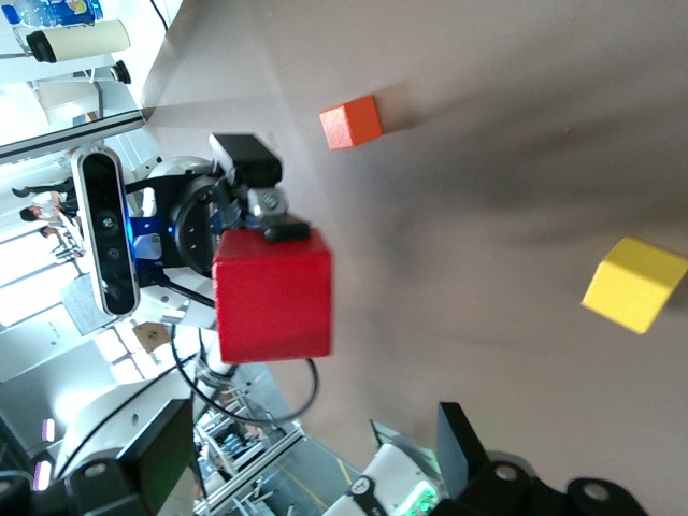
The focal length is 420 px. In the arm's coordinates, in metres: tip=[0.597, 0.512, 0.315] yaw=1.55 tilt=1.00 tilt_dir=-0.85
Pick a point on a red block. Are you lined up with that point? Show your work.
Red block: pixel (272, 294)
Where the gripper would land if lowered straight down: (630, 157)
Error right in the image ≈ -0.073 m
Error up in the image ≈ -0.009 m
Image right, in the arm's axes = (cos(yaw), sin(yaw)) = (cos(1.55), sin(1.55)) = (0.021, 1.000)
Image up, in the arm's axes = (-sin(yaw), cos(yaw)) = (-1.000, 0.021)
Move = error right × image right + error up × image up = -0.073 × (0.021, 1.000) + (-0.009) × (-1.000, 0.021) = (0.007, -0.073) m
Goal = tip + move = (0.597, 0.512) + (0.007, -0.073) = (0.604, 0.439) m
Distance to move = √(0.007² + (-0.073)²) = 0.073 m
Lined up (within 0.02 m)? 0.073 ≥ 0.02, so no
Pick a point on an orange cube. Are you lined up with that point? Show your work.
Orange cube: pixel (350, 122)
Where the gripper would land if lowered straight down: (630, 157)
Error right in the image ≈ -0.275 m
Error up in the image ≈ -0.046 m (measured in the arm's xy plane; from this camera angle, the point appears above the landing spot)
Image right, in the arm's axes = (cos(yaw), sin(yaw)) = (cos(1.55), sin(1.55)) = (0.021, 1.000)
Image up, in the arm's axes = (-sin(yaw), cos(yaw)) = (-1.000, 0.021)
Move = error right × image right + error up × image up = -0.275 × (0.021, 1.000) + (-0.046) × (-1.000, 0.021) = (0.040, -0.276) m
Goal = tip + move = (0.597, 0.512) + (0.040, -0.276) = (0.637, 0.236) m
Distance to move = √(0.040² + (-0.276)²) = 0.279 m
Lined up (within 0.02 m)? 0.279 ≥ 0.02, so no
